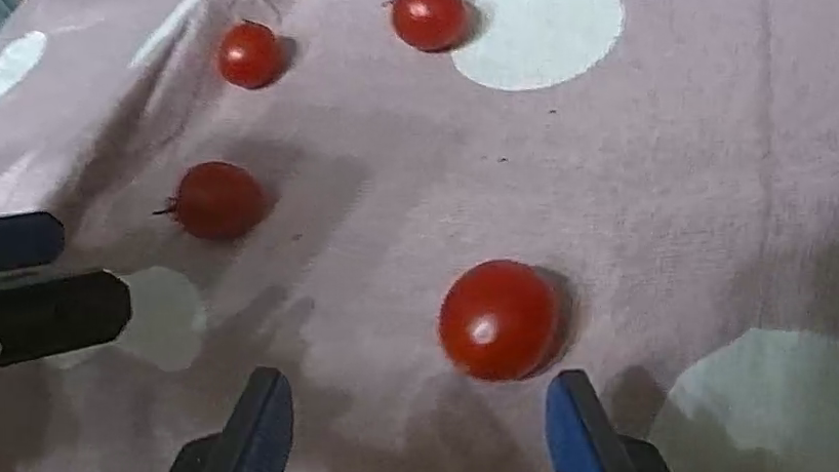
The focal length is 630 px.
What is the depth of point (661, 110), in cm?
18.4
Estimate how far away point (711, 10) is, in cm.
19.7
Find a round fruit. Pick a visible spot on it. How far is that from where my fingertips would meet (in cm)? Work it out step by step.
Where the fingertips would meet: at (430, 399), depth ≈ 12.9 cm
Round fruit: at (497, 322), depth ≈ 14.4 cm
Forward = object depth − fingertip depth = 14.4 − 12.9 = 1.5 cm
Right of the fingertips ≈ 1.6 cm
Down from the fingertips ≈ -1.4 cm
Total distance = √(forward² + right² + down²) = √(1.5² + 1.6² + (-1.4)²) = 2.6 cm
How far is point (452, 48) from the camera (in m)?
0.24
